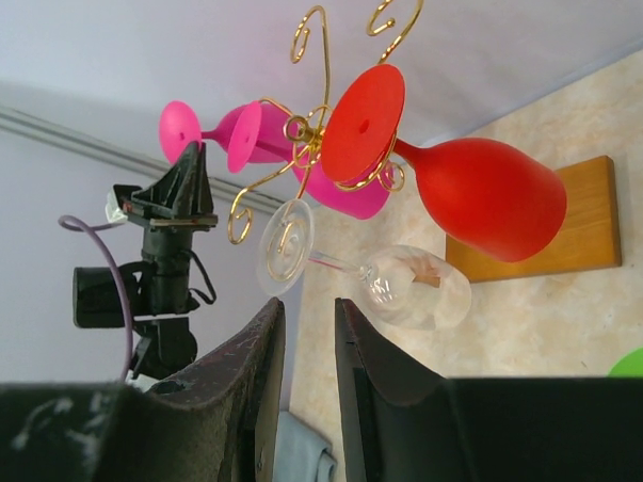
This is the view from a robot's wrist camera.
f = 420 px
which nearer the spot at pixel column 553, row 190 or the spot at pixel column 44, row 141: The spot at pixel column 553, row 190
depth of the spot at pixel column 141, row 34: 54.5 cm
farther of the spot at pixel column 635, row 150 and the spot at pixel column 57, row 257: The spot at pixel column 57, row 257
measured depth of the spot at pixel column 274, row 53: 55.6 cm
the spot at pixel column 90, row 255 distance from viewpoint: 76.0 cm
